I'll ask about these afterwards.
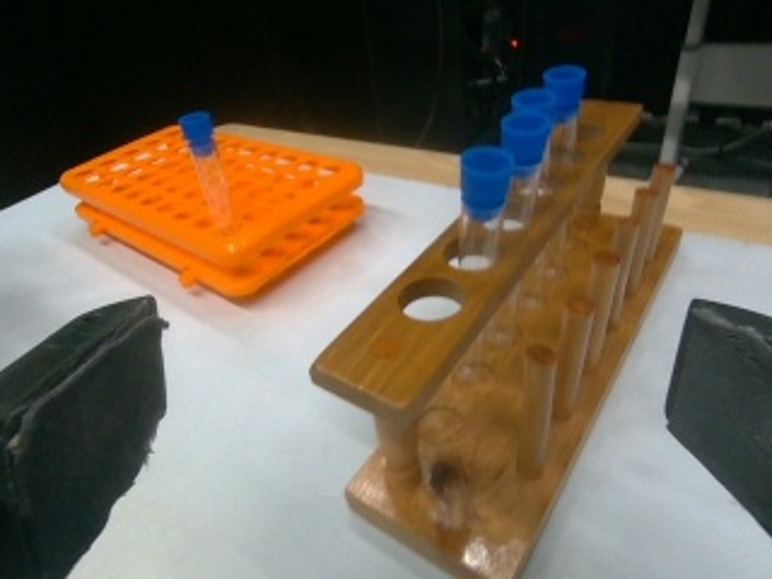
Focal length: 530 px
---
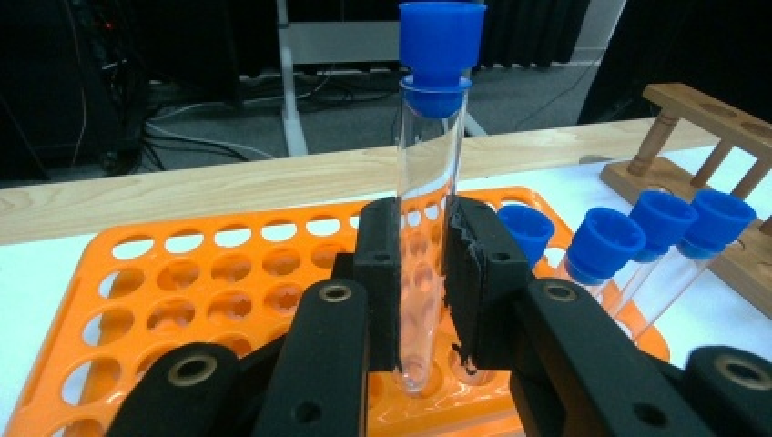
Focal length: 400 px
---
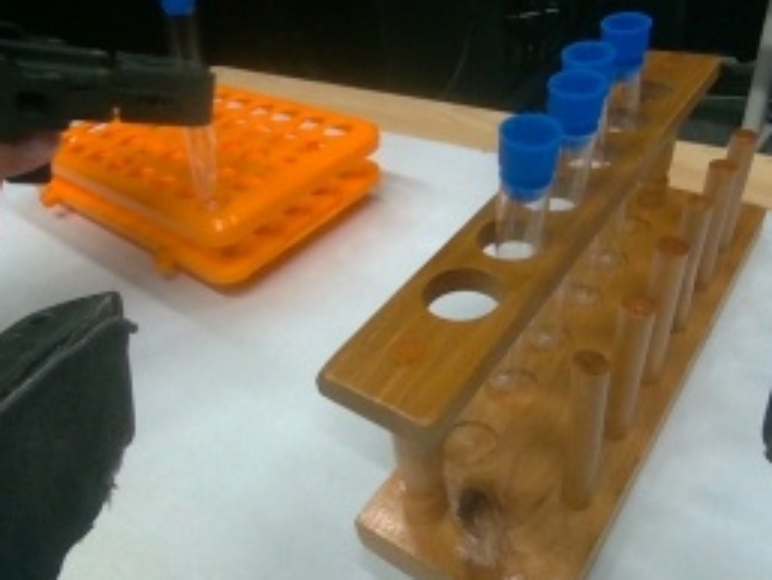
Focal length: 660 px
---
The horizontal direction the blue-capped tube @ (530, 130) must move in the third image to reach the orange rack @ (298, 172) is left.
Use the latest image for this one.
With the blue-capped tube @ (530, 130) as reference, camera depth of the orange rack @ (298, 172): farther.
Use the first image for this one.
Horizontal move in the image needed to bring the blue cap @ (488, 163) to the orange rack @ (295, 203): left.
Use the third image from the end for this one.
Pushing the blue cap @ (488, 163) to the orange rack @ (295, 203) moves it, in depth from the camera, farther
